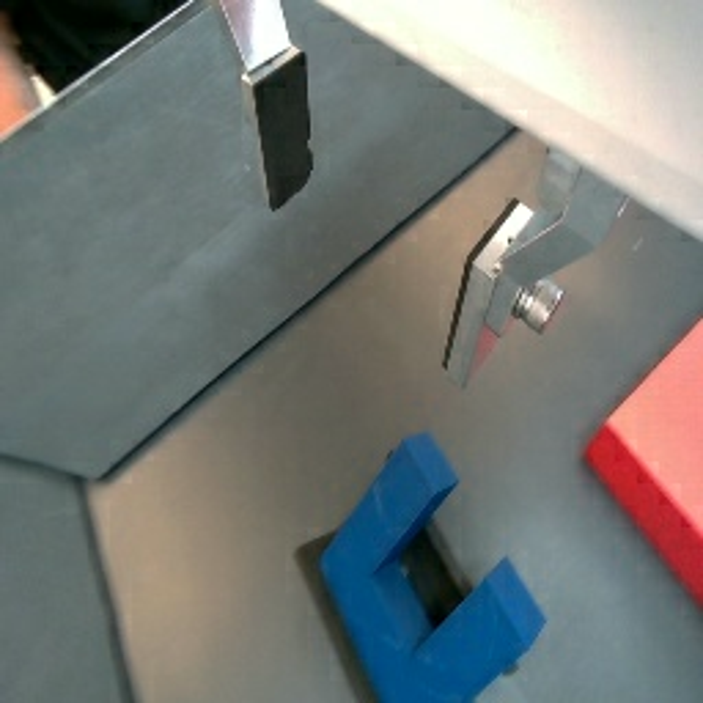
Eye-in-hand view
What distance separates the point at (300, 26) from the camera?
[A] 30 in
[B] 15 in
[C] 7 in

B

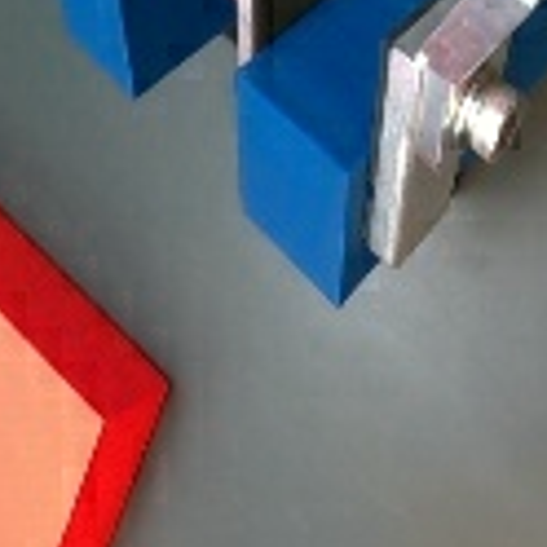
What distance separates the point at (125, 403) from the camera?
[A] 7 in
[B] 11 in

B

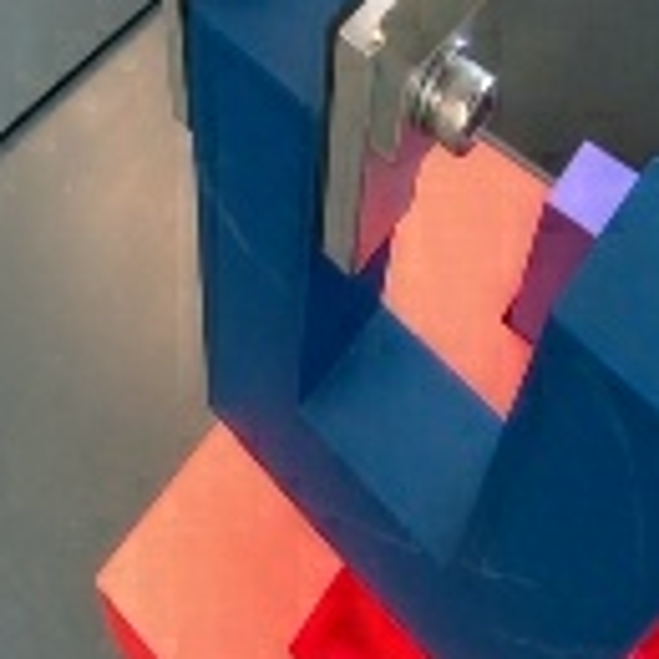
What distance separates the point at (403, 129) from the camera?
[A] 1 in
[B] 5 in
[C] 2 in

B

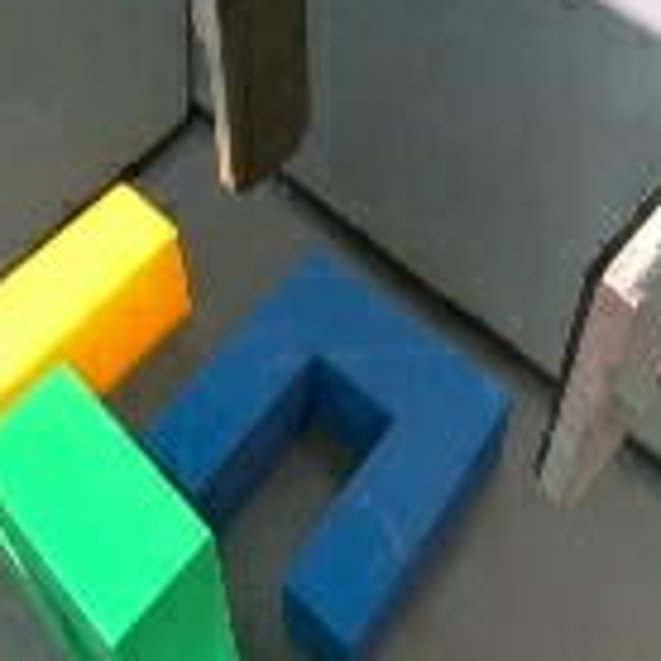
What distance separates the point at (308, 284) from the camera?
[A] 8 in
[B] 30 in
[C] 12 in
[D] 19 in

C

